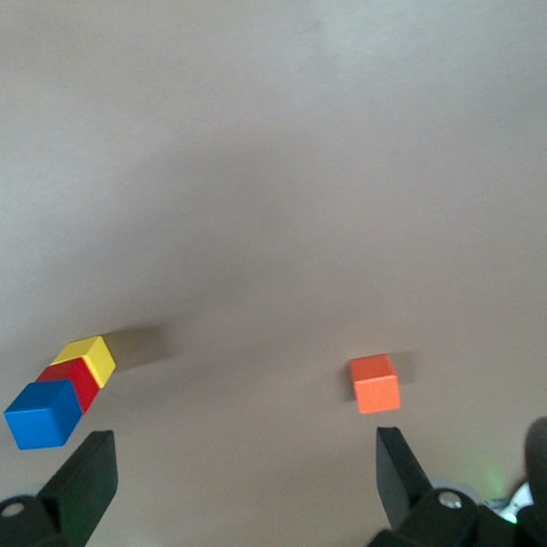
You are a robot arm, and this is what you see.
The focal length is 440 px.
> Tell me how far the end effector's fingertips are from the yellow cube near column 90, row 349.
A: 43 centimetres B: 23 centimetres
A
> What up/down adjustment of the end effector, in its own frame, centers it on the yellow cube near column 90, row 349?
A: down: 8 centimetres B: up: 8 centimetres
A
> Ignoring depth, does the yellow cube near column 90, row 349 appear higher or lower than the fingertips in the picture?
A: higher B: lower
A
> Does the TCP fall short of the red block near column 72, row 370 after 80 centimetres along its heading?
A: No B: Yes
A
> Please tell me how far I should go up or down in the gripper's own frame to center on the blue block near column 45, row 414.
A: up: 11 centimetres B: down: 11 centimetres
B
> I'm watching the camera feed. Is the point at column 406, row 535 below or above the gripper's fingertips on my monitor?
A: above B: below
B
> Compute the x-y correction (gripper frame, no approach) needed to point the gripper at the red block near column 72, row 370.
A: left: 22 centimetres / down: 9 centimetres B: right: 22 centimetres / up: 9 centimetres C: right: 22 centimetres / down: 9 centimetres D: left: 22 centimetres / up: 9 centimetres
A
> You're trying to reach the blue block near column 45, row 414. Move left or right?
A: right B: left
B
